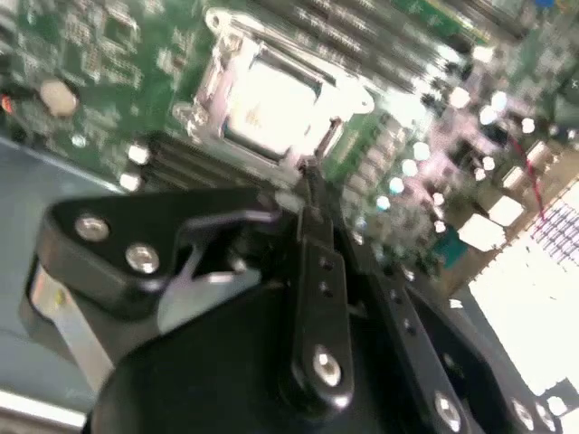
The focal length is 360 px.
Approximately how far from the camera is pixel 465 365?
0.092m

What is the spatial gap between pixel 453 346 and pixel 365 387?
0.038m

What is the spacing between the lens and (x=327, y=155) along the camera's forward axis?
0.743ft

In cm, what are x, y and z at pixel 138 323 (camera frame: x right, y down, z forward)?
(-2.9, 2.1, 7.1)

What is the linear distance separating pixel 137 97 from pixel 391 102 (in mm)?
150

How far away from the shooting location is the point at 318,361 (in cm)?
6.3

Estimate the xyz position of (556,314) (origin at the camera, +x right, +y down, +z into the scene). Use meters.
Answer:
(0.133, 0.049, 0.175)

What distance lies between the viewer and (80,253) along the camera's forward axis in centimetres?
6.5

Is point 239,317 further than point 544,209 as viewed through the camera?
No

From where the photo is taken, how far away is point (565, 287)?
177 mm

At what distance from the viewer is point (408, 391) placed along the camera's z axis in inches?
2.64

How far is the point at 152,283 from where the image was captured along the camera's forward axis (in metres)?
0.067

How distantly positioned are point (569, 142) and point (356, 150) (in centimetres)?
11.9

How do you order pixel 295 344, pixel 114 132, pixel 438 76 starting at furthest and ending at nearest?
pixel 114 132 > pixel 438 76 > pixel 295 344

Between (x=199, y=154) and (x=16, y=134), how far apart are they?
0.112 meters

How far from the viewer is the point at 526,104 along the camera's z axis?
20.9 cm

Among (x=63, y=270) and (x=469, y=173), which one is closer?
(x=63, y=270)

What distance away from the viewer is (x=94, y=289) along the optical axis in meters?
0.068

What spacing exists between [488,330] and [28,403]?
0.720 feet

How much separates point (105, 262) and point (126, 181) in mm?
170

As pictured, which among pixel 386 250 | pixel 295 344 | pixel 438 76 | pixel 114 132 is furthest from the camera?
pixel 386 250

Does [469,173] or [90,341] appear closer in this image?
[90,341]

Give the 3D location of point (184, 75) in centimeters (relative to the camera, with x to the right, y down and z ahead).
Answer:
(-5.9, -8.0, 20.4)
